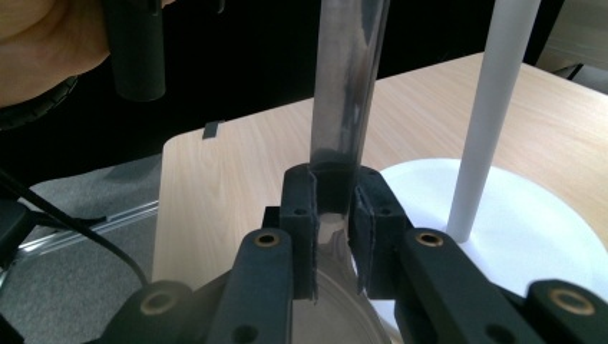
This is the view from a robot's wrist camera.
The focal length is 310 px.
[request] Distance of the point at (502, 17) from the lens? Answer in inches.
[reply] 6.2 inches.
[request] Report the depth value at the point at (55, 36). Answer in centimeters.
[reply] 14.7 centimeters.
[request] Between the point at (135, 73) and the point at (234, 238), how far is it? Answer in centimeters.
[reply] 19.5 centimeters.
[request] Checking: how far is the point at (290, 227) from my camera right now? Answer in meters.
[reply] 0.078 meters.
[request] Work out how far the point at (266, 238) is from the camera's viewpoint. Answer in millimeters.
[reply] 73 millimeters.
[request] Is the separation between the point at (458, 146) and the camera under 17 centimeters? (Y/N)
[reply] N.
